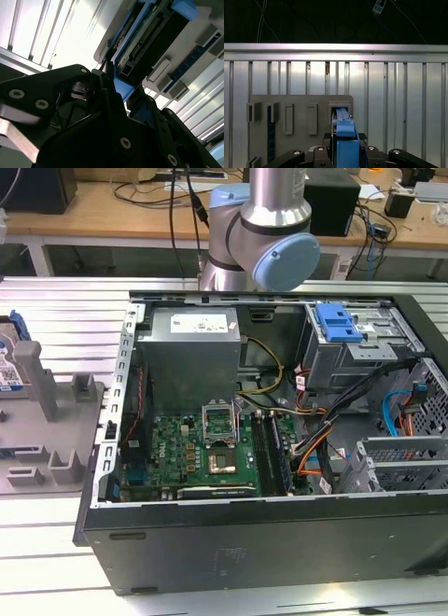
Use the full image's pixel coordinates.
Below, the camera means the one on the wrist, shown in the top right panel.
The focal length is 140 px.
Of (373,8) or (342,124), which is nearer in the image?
(342,124)

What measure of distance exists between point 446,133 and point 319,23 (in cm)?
110.2

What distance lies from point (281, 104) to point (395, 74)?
0.788 ft

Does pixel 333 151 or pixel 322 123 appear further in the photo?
pixel 322 123

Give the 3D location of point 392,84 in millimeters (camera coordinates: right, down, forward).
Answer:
(119, -3, 286)

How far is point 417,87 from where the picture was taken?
28.6 cm

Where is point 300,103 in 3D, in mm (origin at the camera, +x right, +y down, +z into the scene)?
(-70, 35, 276)

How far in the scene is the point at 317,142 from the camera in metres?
0.275

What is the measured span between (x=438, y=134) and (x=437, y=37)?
1.160 m

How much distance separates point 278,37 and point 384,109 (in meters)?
1.118

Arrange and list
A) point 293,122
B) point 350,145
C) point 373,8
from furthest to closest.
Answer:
point 373,8 > point 293,122 > point 350,145

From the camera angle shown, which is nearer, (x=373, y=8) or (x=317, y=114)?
(x=317, y=114)

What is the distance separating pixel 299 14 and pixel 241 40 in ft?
1.740

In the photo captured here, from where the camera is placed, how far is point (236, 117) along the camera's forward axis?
285 mm

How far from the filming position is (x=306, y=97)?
27.7 cm

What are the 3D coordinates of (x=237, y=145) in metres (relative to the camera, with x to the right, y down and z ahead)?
(-0.203, 0.123, 0.285)

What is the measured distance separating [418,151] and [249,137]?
13.83 inches

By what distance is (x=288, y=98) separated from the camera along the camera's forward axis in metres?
0.277

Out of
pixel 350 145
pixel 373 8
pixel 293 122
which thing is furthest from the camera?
pixel 373 8

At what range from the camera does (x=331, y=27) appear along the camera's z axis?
1129 millimetres

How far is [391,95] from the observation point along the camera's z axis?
28.6 centimetres

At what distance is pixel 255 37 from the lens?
3.741 ft

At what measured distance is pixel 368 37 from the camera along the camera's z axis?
112.3 cm
